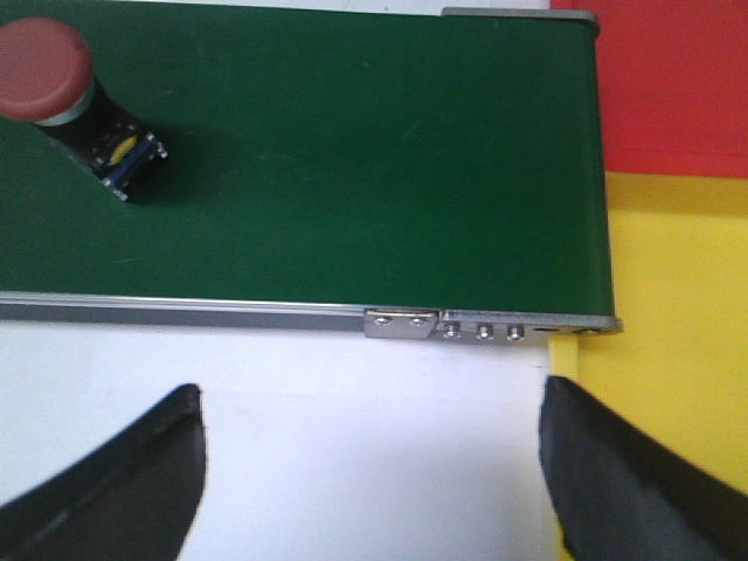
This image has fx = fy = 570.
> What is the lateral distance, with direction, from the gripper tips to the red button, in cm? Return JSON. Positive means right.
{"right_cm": -11.0}
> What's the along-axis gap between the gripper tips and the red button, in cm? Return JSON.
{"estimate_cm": 10.2}
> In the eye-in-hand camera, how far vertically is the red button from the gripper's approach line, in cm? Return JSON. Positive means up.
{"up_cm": 6.9}
